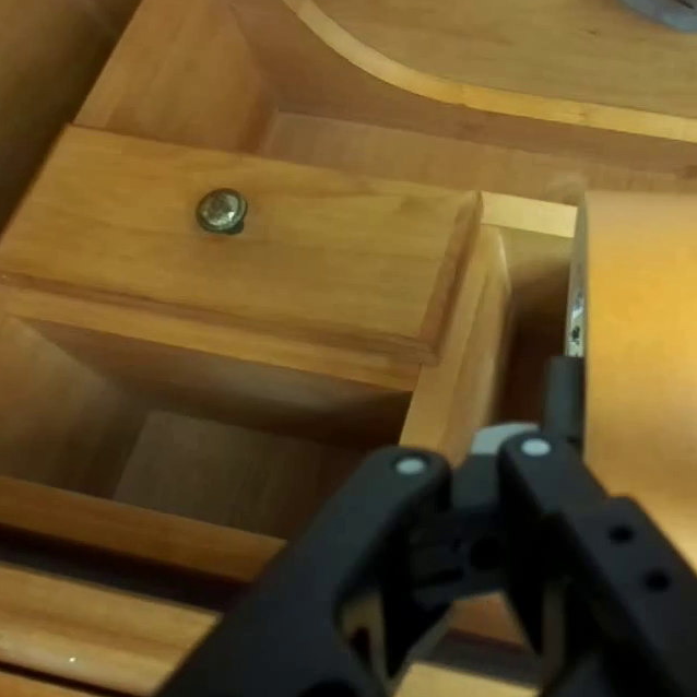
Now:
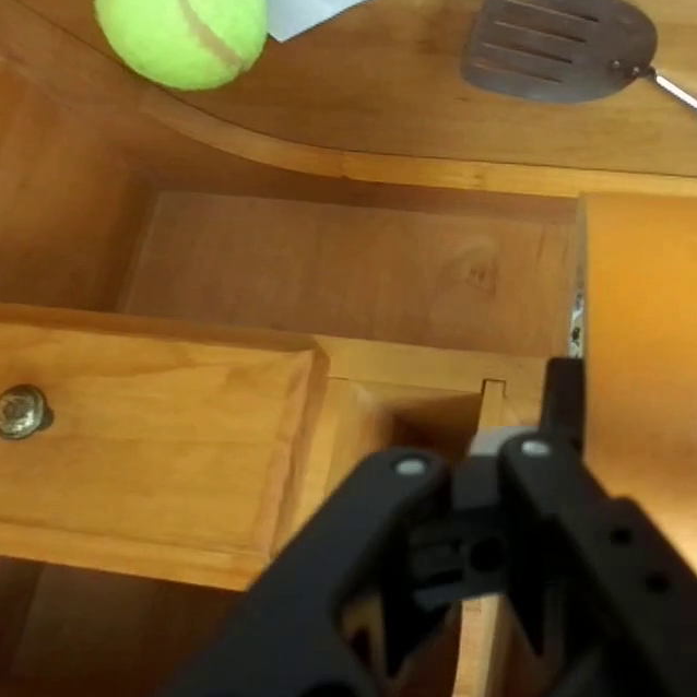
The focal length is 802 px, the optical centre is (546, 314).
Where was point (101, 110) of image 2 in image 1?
[262, 15]
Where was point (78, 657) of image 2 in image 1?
[173, 507]
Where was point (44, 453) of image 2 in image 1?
[234, 253]
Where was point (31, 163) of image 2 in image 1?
[198, 49]
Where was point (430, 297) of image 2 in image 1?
hidden
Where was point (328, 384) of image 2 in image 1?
[480, 228]
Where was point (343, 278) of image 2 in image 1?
hidden
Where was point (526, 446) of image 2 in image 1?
on the gripper
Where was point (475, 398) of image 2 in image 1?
hidden
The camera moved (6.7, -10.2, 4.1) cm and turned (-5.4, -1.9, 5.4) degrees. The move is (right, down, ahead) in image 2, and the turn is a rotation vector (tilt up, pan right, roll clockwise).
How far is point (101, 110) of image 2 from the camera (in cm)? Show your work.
Match in image 1: (262, 15)
Lens distortion: small
With the camera's turn undone = (262, 15) rotated by (5.4, 1.9, -5.4) degrees = (250, -42)
Shift in y = -42 - 110 = -152 px
Pixels from centre = -42 - 314 = -356 px
Depth = (focal length × move down - pixels from centre × move ahead) / shift = (802 × (-10.2) - (-356) × 4.1) / (-152) = (-8180.4 - (-1459.6)) / (-152) = -6720.8 / (-152) = 44.2 cm
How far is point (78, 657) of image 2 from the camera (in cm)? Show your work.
Match in image 1: (173, 507)
Lens distortion: small
With the camera's turn undone = (173, 507) rotated by (5.4, 1.9, -5.4) degrees = (227, 458)
Shift in y = 458 - 657 = -199 px
Pixels from centre = 458 - 314 = 144 px
Depth = (focal length × move down - pixels from centre × move ahead) / shift = (802 × (-10.2) - 144 × 4.1) / (-199) = (-8180.4 - 590.4) / (-199) = -8770.8 / (-199) = 44.1 cm
